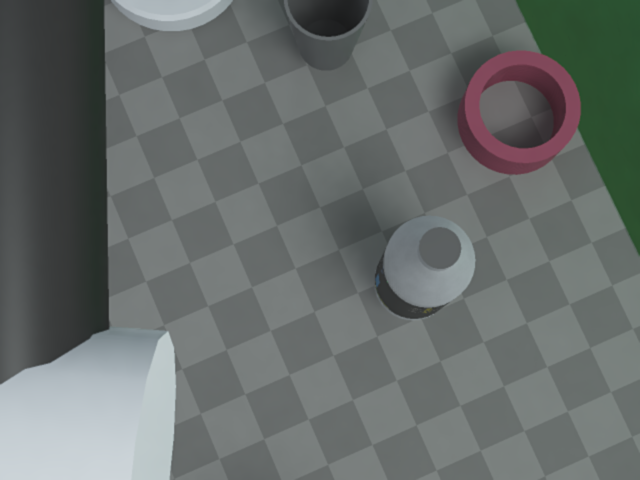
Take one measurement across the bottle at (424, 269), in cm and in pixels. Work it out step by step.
Actual span: about 6.6 cm
Opposite edges: (392, 237), (453, 299)
Span in pixels = sqrt((453 - 392)^2 + (299 - 237)^2) = 87 px
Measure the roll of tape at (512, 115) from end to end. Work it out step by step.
Actual span: about 11.0 cm
Opposite edges: (472, 156), (561, 67)
Span in pixels = sqrt((561 - 472)^2 + (156 - 67)^2) = 126 px
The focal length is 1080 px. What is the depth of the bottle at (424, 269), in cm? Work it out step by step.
Depth = focal length * actual span / span in pixels = 1080 * 6.6 / 87 = 81.9 cm
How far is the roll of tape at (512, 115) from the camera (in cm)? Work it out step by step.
Depth = focal length * actual span / span in pixels = 1080 * 11.0 / 126 = 94.3 cm
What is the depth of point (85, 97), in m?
0.38
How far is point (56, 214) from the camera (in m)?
0.37
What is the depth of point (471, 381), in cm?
95.1
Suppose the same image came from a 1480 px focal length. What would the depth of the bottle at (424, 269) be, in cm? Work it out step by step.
Depth = focal length * actual span / span in pixels = 1480 * 6.6 / 87 = 112.3 cm
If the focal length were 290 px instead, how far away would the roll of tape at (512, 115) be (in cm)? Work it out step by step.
Depth = focal length * actual span / span in pixels = 290 * 11.0 / 126 = 25.3 cm
